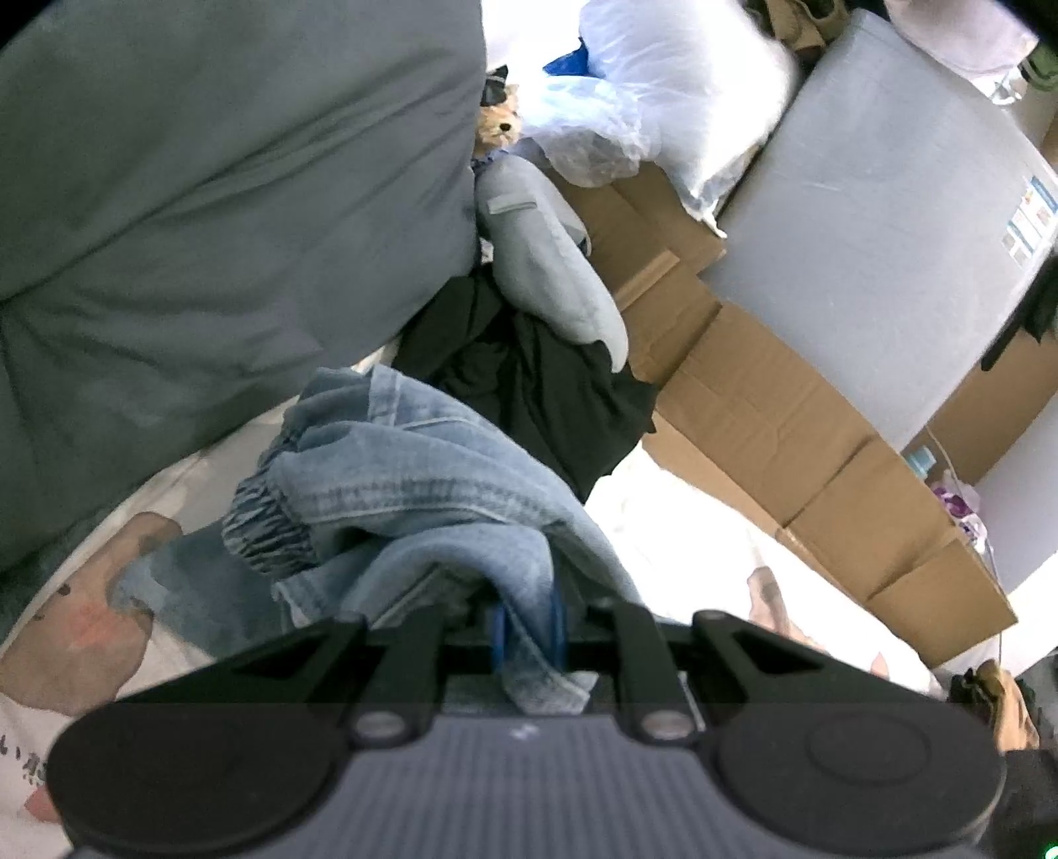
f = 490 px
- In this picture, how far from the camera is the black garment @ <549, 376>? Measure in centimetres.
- around 47 centimetres
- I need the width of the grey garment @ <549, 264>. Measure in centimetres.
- around 10 centimetres
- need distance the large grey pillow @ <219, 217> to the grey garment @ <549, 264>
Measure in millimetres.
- around 320 millimetres
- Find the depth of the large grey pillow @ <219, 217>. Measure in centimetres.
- around 25 centimetres
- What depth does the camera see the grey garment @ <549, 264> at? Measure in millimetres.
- around 475 millimetres
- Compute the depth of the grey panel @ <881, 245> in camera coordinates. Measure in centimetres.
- around 50 centimetres
